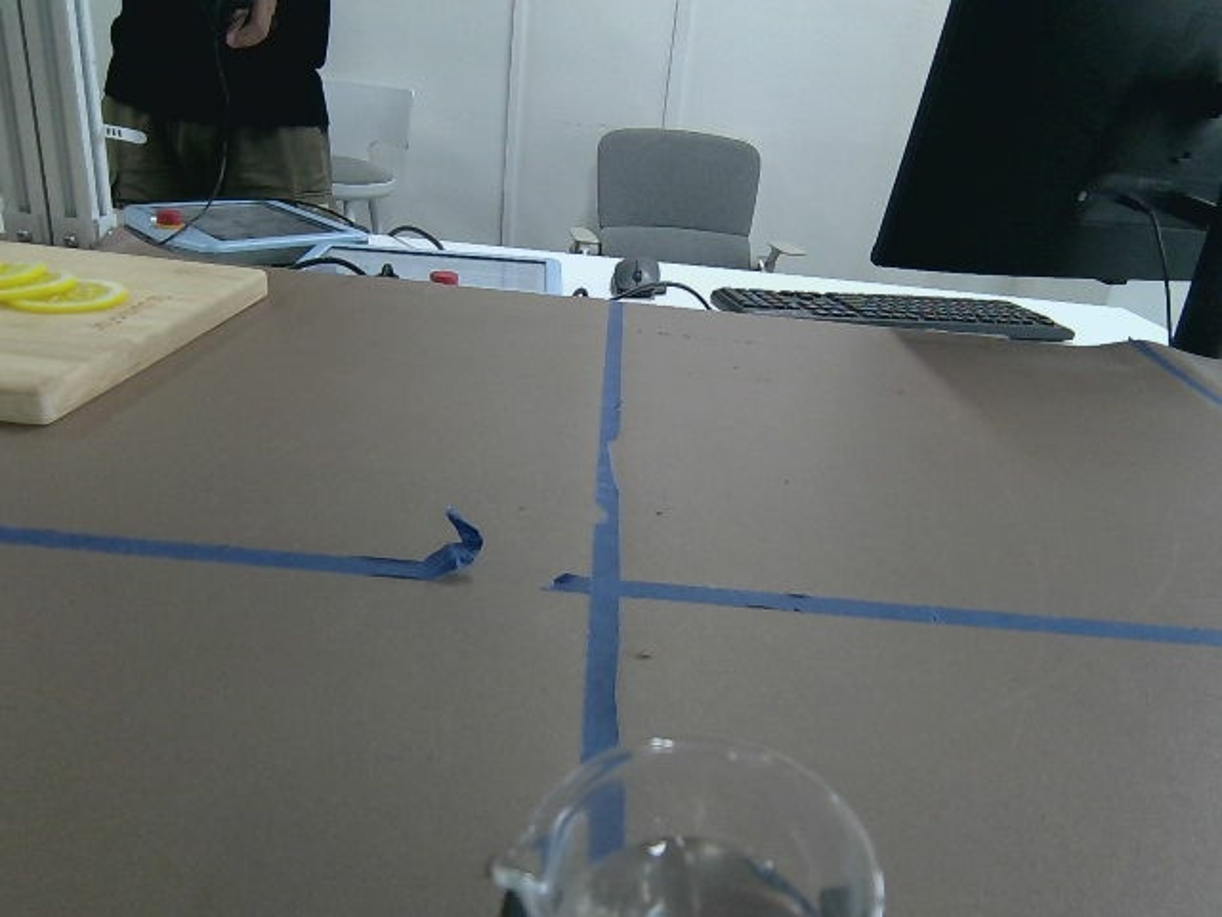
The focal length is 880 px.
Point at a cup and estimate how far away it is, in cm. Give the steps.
Position in the image: (663, 826)
Edges: (527, 827), (862, 827)
Span in pixels = 862 - 527 = 335 px
Real span: about 7.9 cm
Distance = focal length * real span / span in pixels = 880 * 7.9 / 335 = 20.8 cm
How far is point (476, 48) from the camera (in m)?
2.322
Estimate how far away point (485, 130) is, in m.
2.405
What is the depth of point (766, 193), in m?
2.498
